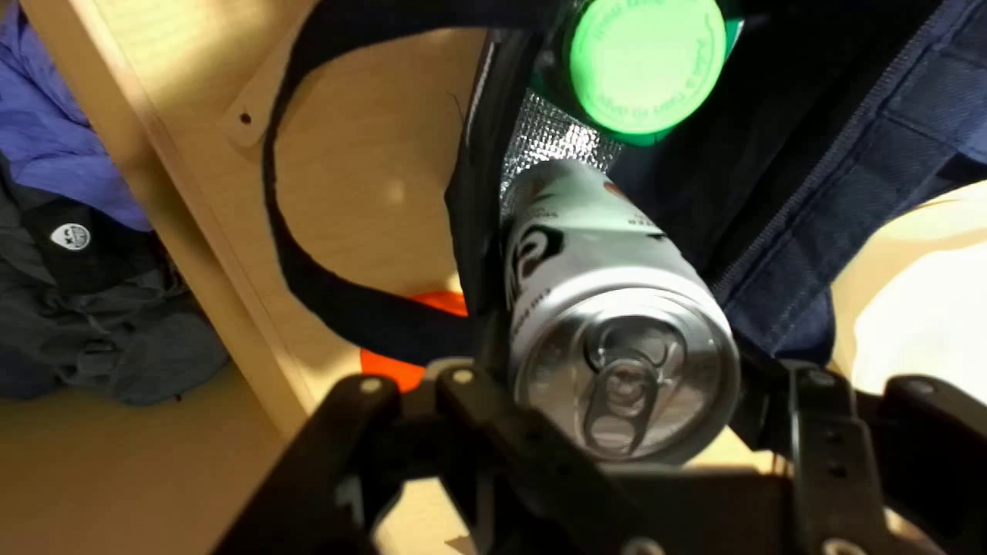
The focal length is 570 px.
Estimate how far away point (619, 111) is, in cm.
22.0
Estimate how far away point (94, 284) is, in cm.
67.0
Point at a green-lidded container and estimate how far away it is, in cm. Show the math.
Position in the image: (648, 65)
Endpoints: (569, 72), (720, 72)
Apparent span = 720 − 569 = 151 px
Real span ≈ 5.8 cm
Depth = focal length × real span ÷ apparent span = 570 × 5.8 ÷ 151 = 21.9 cm
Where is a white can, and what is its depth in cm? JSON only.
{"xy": [601, 232], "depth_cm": 16.2}
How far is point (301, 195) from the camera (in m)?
0.445
